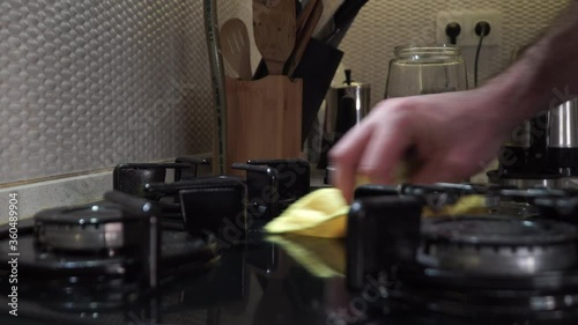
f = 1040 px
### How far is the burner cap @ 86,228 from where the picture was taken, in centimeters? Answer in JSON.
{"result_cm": 96.1}

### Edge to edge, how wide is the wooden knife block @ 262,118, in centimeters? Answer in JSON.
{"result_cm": 11.6}

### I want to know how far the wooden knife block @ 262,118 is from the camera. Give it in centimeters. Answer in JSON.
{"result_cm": 153.5}

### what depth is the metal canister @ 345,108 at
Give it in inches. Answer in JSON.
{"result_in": 69.4}

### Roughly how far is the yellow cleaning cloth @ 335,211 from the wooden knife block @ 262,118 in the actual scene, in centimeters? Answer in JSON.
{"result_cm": 43.7}

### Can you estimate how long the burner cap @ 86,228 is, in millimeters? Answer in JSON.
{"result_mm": 102}

